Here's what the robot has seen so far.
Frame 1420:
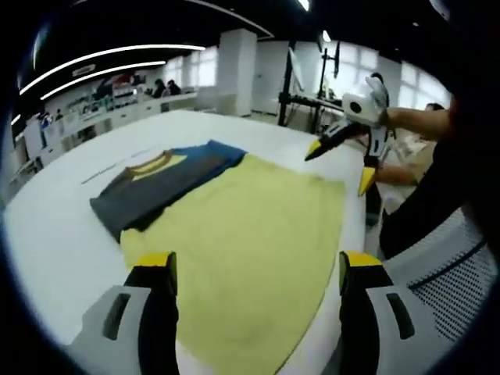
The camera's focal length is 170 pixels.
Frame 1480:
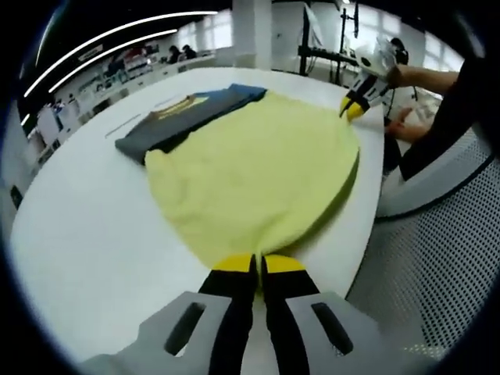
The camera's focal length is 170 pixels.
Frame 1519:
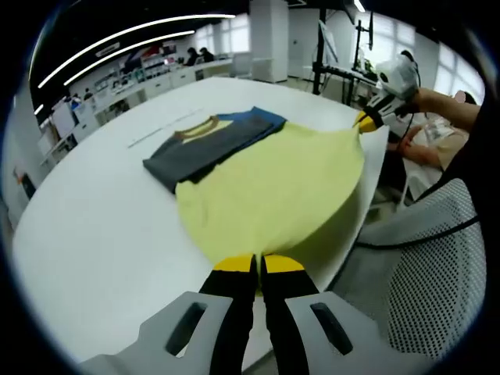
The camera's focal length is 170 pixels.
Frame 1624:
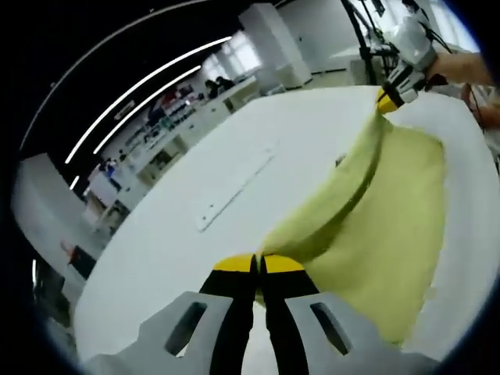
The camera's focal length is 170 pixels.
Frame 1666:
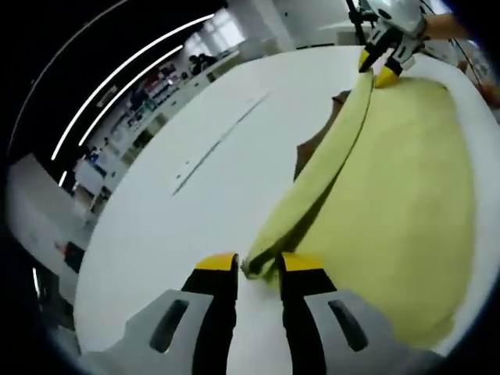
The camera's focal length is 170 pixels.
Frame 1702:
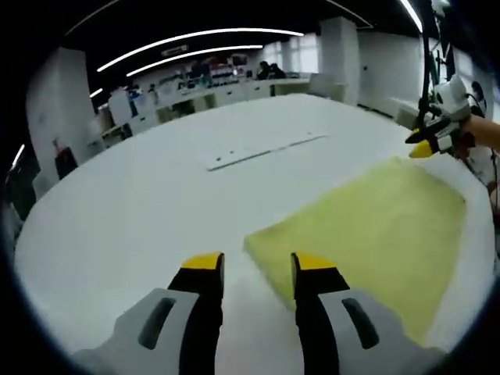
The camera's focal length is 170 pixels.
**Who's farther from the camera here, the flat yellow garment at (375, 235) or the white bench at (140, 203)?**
white bench

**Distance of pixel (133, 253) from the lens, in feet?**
0.5

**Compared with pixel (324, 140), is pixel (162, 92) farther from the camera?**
Yes.

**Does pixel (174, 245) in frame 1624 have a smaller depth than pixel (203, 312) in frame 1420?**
No.

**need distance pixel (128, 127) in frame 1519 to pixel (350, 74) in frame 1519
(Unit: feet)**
3.3

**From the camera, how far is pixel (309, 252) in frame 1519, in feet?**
0.6

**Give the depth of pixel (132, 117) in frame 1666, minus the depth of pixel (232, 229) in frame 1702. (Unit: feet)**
13.2

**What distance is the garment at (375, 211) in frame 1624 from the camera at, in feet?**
0.6

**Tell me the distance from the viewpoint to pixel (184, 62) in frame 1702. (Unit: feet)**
14.4

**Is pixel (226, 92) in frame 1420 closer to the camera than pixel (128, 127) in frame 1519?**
No.

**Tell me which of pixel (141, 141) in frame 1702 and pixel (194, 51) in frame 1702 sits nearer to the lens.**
pixel (141, 141) in frame 1702

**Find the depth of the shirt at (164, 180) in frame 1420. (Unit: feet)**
0.9

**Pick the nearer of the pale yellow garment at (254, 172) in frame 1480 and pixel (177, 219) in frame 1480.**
pixel (177, 219) in frame 1480

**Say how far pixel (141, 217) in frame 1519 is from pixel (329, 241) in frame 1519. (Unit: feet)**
1.0

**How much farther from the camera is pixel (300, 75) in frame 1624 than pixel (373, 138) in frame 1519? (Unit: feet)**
10.2

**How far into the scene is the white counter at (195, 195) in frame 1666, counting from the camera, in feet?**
0.8

